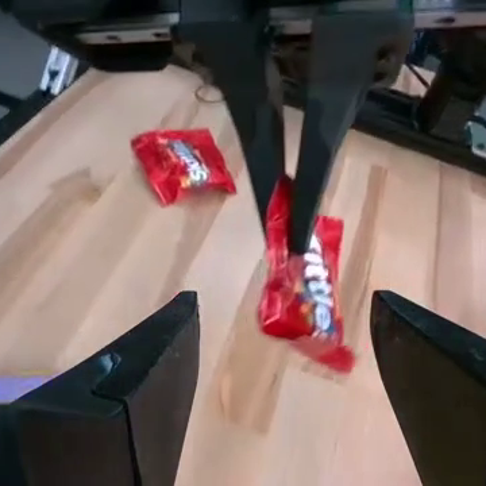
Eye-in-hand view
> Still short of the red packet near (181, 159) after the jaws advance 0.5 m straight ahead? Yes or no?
No
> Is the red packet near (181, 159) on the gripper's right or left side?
left
